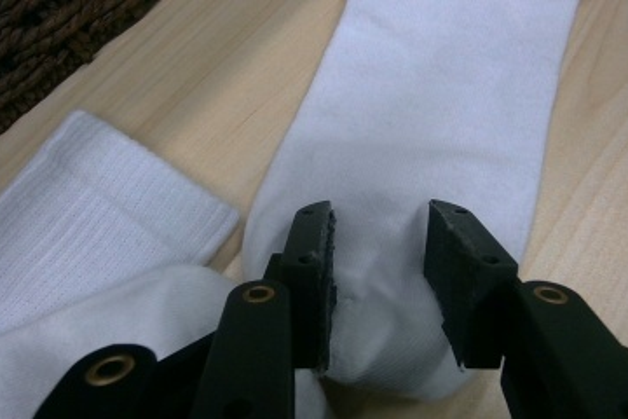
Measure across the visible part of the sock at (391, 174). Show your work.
Real size ≈ 8.3 cm
Endpoints: (279, 148), (532, 208)
Size in pixels = √((532 − 279)² + (208 − 148)²) = 260 px
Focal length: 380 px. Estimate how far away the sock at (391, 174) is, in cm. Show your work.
Depth = focal length × real size ÷ size in pixels = 380 × 8.3 ÷ 260 = 12.1 cm
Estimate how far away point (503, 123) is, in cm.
12.2
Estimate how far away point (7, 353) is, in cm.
9.2
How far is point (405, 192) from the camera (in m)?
0.10
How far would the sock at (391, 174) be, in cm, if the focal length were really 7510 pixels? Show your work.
Depth = focal length × real size ÷ size in pixels = 7510 × 8.3 ÷ 260 = 239.7 cm
